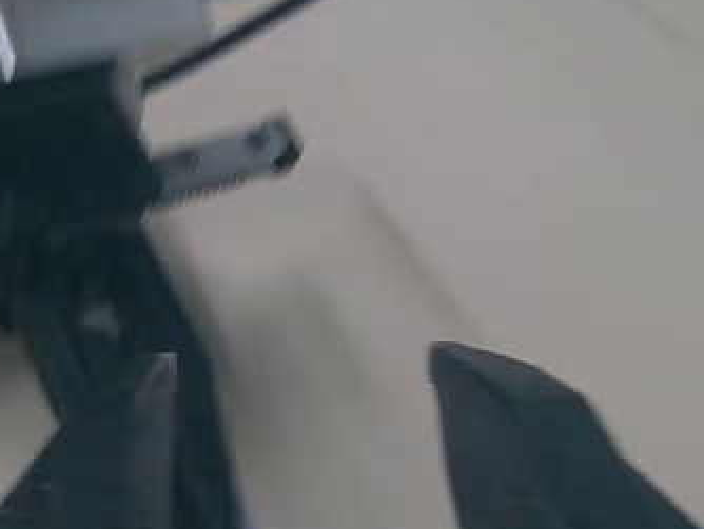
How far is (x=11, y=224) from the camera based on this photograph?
15.6 cm

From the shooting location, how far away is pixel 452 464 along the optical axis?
10.0 cm

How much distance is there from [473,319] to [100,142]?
0.131 meters

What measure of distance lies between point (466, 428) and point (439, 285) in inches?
6.75

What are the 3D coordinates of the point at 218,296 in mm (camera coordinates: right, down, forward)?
(-40, 9, 244)

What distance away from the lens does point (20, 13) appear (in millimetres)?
133

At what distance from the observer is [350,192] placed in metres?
0.293

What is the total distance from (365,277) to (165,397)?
6.88 inches

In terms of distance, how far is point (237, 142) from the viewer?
0.185 metres

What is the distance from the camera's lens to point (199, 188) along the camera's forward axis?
178 millimetres

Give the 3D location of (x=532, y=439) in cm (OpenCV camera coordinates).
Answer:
(1.6, 1.6, 7.6)

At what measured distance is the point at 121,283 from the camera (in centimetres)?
18.3

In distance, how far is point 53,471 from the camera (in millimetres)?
69

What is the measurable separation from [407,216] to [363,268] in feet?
0.109

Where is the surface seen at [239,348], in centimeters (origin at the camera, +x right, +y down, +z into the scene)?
(-3.2, 2.4, 22.9)

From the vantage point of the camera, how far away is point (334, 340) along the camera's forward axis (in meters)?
0.239

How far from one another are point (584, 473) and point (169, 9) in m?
0.114
